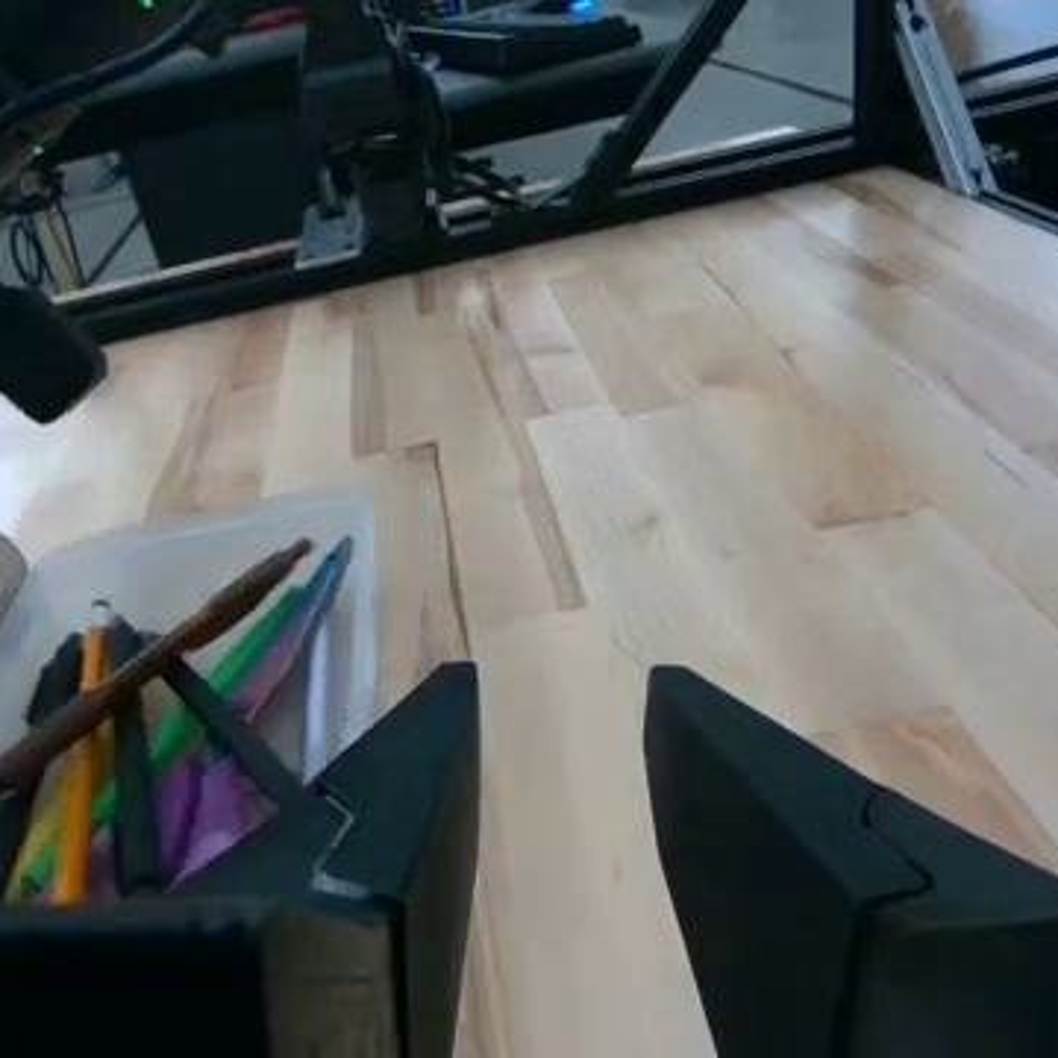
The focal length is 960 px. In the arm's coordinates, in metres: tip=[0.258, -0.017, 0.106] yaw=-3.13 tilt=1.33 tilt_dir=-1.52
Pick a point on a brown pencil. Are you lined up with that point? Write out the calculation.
Brown pencil: pixel (92, 706)
Spot straight below the gripper: below the picture
Gap right in the picture ≈ -0.148 m
Gap up in the picture ≈ 0.130 m
Picture right, in the arm's axes = (cos(yaw), sin(yaw)) = (cos(-3.13), sin(-3.13)) = (-1.000, -0.012)
Picture up, in the arm's axes = (-sin(yaw), cos(yaw)) = (0.012, -1.000)
Move = gap right × picture right + gap up × picture up = -0.148 × (-1.000, -0.012) + 0.130 × (0.012, -1.000) = (0.150, -0.128) m
New position = tip + move = (0.258, -0.017) + (0.150, -0.128) = (0.408, -0.145) m
Distance to move = √(0.150² + (-0.128)²) = 0.197 m
Lined up (within 0.02 m)? 0.197 ≥ 0.02, so no
